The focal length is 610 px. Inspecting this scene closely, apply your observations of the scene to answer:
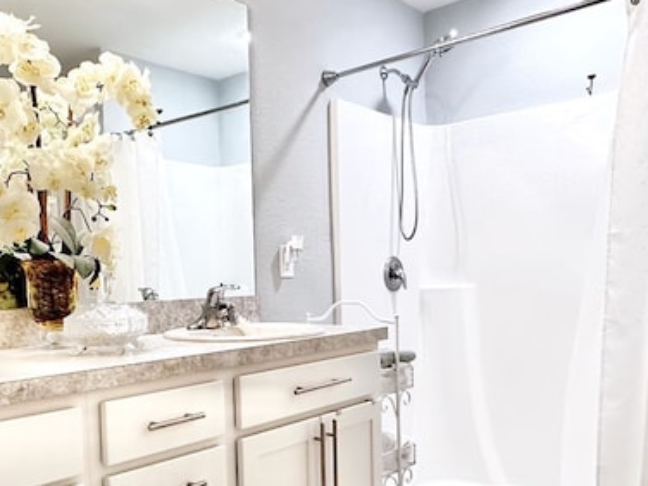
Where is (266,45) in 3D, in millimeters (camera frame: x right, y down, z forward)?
(-213, -697, 2226)

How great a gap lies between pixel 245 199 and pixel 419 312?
3.88 feet

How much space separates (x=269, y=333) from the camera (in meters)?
1.78

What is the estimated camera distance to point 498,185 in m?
2.88

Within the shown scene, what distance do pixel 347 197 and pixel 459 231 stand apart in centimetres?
73

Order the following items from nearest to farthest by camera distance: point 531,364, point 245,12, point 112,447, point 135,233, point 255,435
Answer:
point 112,447
point 255,435
point 135,233
point 245,12
point 531,364

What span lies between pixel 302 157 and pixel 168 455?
54.7 inches

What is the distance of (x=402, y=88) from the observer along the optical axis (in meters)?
2.89

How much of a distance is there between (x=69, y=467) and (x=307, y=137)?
1616 millimetres

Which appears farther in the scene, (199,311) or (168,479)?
(199,311)

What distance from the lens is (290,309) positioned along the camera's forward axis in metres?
2.23

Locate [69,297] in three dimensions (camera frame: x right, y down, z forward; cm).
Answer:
(-61, 13, 140)

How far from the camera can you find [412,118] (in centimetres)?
299

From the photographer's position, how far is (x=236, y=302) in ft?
6.68

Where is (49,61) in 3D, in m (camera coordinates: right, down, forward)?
(-0.62, -0.41, 1.34)

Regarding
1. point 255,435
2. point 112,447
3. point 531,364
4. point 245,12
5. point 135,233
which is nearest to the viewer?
point 112,447

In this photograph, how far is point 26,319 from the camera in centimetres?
146

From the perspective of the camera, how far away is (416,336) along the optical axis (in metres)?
2.89

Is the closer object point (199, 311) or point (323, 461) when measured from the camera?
point (323, 461)

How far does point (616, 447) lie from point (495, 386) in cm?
88

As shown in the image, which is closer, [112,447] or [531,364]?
[112,447]

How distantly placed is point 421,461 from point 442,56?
1916 mm

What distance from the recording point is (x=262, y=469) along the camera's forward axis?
4.63ft
